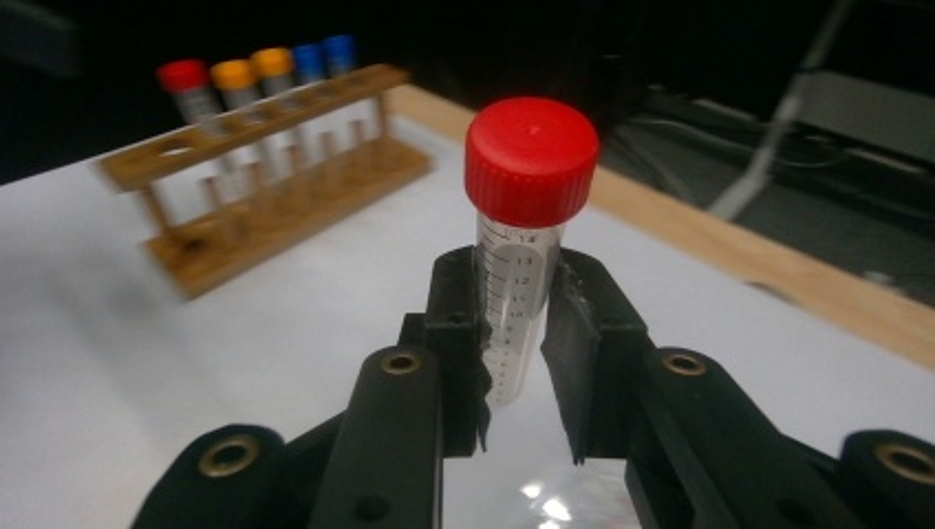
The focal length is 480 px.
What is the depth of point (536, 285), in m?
0.082
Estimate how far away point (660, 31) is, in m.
1.651
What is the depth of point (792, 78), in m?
1.763
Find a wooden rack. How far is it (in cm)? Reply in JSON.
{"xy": [208, 247], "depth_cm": 35.0}
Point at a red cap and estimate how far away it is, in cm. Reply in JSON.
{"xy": [530, 155], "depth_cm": 5.9}
